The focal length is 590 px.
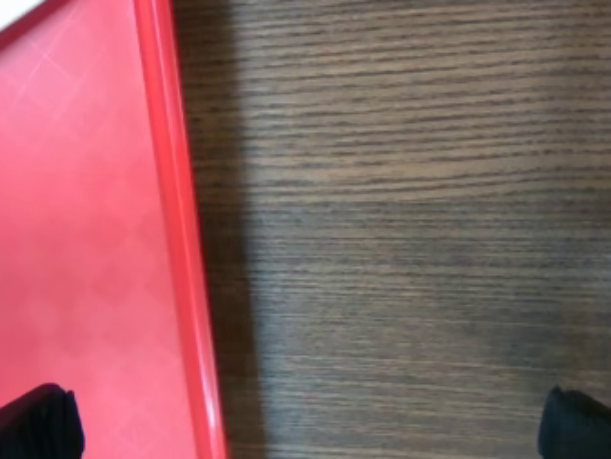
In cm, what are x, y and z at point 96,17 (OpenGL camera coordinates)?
(-5.8, 5.9, -16.0)

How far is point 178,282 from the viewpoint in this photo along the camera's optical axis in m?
0.182

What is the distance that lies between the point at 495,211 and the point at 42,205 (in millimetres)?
135

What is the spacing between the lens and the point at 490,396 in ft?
0.591

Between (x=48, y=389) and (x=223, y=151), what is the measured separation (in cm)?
9.4

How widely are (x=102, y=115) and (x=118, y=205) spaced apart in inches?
1.08

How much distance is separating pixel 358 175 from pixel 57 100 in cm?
9.0

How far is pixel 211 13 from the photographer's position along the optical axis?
0.157 metres

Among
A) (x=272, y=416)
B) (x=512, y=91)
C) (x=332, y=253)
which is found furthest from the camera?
(x=272, y=416)

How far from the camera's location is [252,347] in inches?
7.38

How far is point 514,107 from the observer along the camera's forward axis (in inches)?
6.02

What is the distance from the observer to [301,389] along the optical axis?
0.621 ft

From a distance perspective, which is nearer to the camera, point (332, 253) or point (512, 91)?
point (512, 91)

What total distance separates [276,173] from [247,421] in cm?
8.4

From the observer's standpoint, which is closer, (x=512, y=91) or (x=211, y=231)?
(x=512, y=91)

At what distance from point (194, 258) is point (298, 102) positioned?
51 millimetres

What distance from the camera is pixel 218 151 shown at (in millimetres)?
169

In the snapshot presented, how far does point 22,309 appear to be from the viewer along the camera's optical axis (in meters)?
0.194

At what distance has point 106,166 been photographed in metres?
0.174

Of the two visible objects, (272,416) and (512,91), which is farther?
(272,416)

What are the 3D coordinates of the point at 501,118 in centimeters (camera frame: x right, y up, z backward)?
(5.2, 2.9, -15.4)

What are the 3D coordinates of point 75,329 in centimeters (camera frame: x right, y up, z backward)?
(-7.5, -3.2, -19.3)

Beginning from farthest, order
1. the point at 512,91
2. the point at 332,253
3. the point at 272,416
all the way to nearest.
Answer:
the point at 272,416 → the point at 332,253 → the point at 512,91
